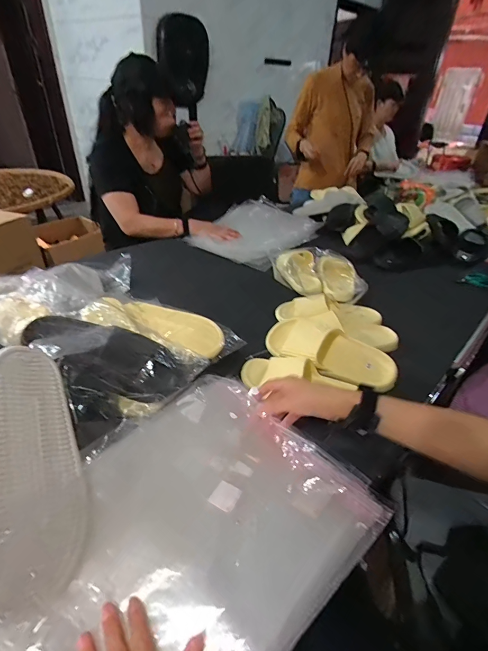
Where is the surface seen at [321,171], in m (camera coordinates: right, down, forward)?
(0.405, -0.809, 1.831)

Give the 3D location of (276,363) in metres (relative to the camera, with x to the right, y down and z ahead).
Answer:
(0.065, 0.077, 0.697)

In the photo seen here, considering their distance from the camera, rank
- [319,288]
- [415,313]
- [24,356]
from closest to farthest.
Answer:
[24,356], [319,288], [415,313]

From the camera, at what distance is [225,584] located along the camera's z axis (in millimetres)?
374

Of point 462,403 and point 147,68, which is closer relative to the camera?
point 462,403

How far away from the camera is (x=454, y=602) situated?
0.66 metres

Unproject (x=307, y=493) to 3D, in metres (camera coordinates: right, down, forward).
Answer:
(0.081, 0.215, 0.447)

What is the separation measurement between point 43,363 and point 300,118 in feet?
6.13

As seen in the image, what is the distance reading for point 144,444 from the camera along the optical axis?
0.50 meters

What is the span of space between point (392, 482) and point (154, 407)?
26.42 inches

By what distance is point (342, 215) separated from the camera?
1.40m

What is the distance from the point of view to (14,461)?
0.38 metres

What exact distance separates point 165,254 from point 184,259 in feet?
0.20

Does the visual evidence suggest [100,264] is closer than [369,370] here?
No

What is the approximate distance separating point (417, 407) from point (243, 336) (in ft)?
2.20

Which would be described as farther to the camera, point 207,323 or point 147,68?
point 147,68

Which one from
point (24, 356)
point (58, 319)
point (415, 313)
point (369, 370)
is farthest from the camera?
point (415, 313)

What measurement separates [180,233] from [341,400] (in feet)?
3.23

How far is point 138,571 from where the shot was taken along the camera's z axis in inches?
15.25

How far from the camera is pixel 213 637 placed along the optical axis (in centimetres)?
33.6

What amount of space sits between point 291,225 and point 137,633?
121.0 centimetres

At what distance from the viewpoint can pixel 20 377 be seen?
1.427 feet

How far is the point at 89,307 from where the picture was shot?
2.084ft
